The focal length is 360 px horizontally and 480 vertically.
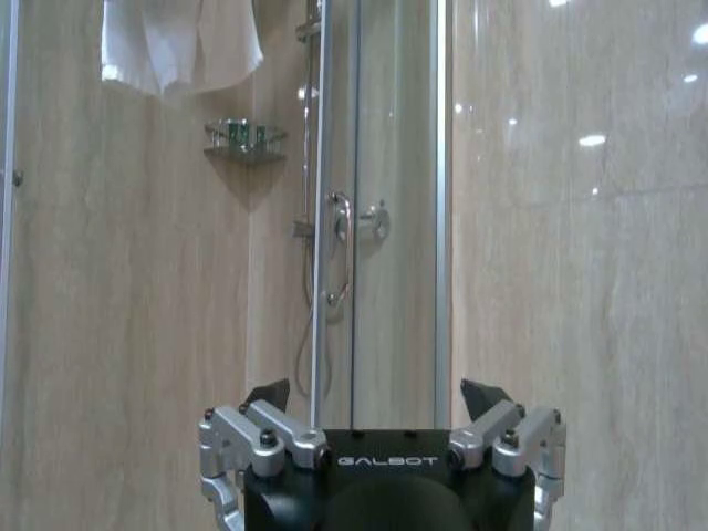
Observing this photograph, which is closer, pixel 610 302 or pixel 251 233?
pixel 610 302

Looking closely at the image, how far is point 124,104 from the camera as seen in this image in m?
1.12

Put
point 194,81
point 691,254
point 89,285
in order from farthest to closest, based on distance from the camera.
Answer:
point 89,285 → point 691,254 → point 194,81

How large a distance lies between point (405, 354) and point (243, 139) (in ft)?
2.87

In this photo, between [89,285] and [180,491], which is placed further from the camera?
[180,491]

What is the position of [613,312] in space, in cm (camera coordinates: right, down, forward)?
(54.1, 6.9, 75.6)

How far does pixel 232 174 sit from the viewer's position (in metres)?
1.44

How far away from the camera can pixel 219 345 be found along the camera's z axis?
1.39 meters

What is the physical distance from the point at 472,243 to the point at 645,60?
0.45m

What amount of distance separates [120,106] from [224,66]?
77.9 centimetres

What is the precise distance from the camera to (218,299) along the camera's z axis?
54.72 inches

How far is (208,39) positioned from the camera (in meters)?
0.53

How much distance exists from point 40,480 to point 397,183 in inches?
45.62

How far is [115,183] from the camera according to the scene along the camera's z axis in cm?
111.0

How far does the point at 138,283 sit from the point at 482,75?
3.739 ft

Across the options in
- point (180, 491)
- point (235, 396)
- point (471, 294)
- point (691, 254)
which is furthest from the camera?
point (235, 396)

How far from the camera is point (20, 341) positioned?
93.1cm

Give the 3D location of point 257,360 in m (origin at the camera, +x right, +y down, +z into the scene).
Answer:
(-0.400, 0.269, 1.415)

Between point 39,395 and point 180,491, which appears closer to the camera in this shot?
point 39,395

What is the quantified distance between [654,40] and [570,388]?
57.4 centimetres

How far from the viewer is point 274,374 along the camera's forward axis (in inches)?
53.57

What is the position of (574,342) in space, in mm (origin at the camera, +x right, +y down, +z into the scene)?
(480, 122, 792)

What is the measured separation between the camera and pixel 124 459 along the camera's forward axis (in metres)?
1.12
